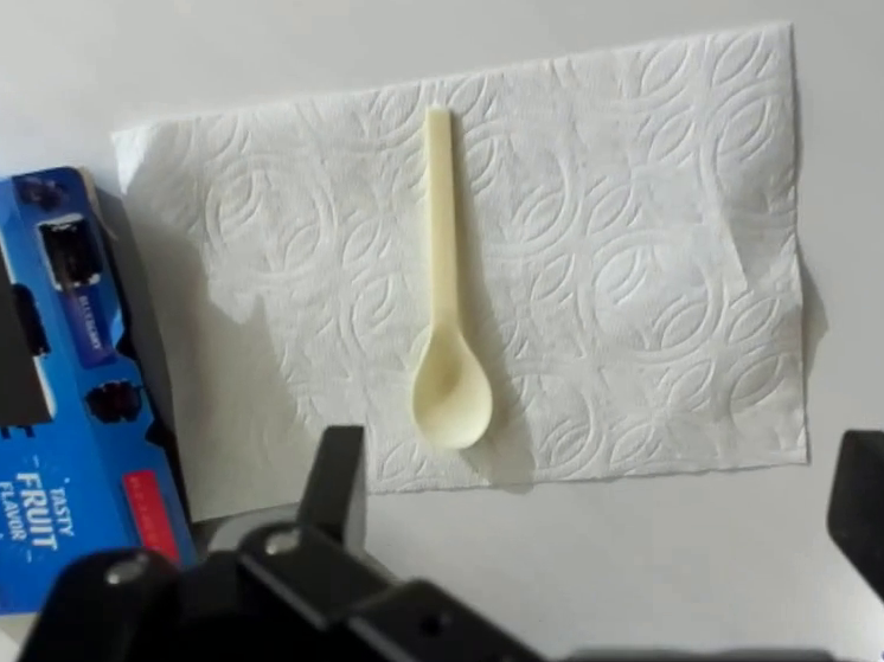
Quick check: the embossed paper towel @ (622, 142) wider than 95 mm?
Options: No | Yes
Yes
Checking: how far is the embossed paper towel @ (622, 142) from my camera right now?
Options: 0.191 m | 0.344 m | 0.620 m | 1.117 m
0.344 m
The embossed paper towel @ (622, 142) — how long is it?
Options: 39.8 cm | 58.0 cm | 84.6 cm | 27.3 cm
27.3 cm
